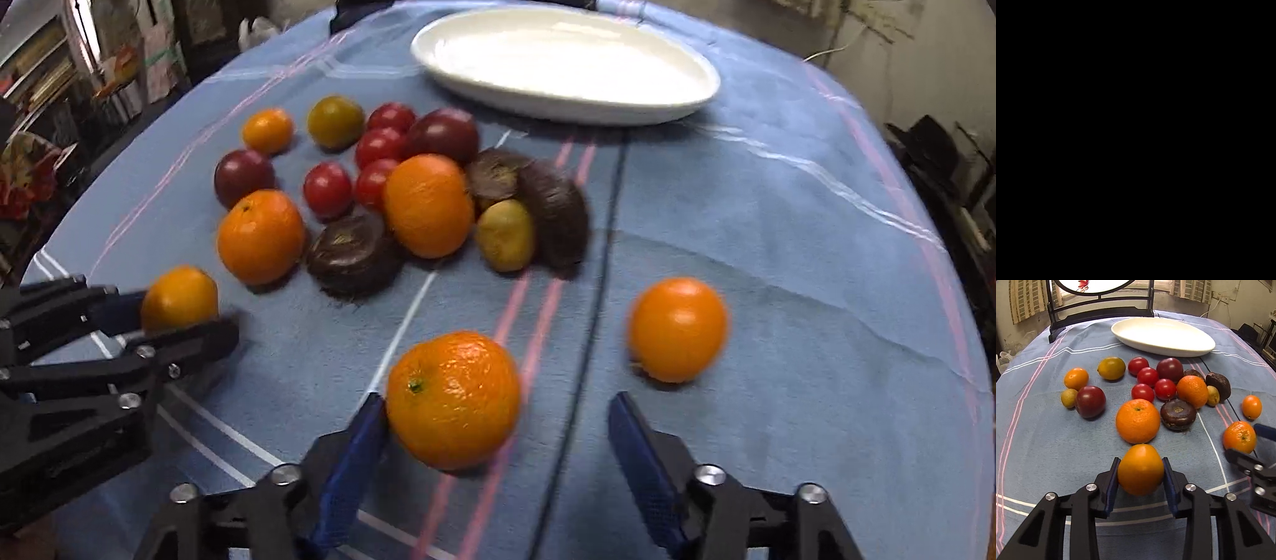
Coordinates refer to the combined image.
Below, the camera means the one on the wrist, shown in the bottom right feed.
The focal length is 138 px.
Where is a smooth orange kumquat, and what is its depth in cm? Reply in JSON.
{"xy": [1140, 470], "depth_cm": 9.2}
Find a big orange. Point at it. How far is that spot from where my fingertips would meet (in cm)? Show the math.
Where the fingertips would meet: pixel (1140, 463), depth ≈ 13.1 cm
Big orange: pixel (1138, 420), depth ≈ 12.5 cm
Forward = object depth - fingertip depth = 12.5 - 13.1 = -0.6 cm
Right of the fingertips ≈ -0.2 cm
Down from the fingertips ≈ -4.1 cm
Total distance = √(forward² + right² + down²) = √((-0.6)² + (-0.2)² + (-4.1)²) = 4.1 cm
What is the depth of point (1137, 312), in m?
0.356
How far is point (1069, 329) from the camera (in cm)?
35.9
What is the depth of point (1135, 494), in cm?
9.9
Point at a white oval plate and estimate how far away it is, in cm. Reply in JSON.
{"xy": [1162, 336], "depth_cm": 30.3}
